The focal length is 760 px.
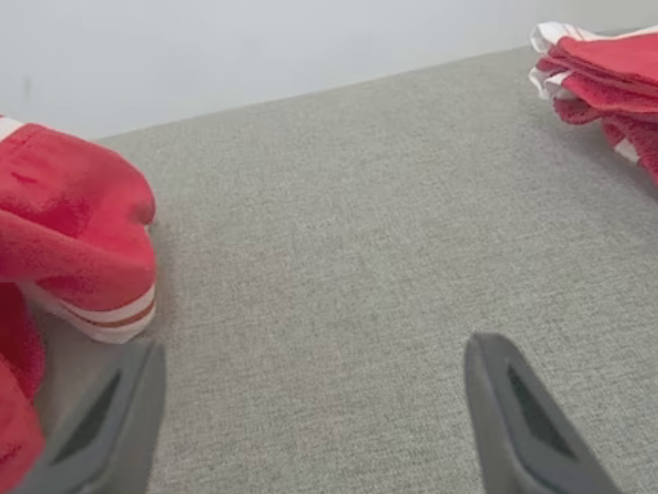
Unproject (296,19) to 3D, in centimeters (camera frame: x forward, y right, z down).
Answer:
(63.2, -2.6, -18.3)

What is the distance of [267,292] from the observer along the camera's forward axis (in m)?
0.28

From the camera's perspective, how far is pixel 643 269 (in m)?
0.27

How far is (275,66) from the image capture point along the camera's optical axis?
0.65 metres

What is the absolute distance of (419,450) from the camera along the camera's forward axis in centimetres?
21.3

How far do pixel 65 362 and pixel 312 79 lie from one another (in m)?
0.44

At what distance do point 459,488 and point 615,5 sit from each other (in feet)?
1.89

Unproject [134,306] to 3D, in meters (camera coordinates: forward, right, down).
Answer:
(0.259, -0.067, 0.020)

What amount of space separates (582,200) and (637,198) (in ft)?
0.07

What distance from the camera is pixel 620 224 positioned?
291mm

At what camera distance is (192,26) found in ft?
2.05

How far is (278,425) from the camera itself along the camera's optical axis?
0.747 ft

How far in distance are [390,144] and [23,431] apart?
23.0 cm

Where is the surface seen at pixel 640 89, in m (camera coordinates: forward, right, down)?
(0.297, 0.121, -0.061)

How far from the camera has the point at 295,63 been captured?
64.7cm

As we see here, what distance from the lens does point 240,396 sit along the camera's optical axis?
24.0 cm

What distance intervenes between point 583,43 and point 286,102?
193 millimetres

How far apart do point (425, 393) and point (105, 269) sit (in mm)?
110
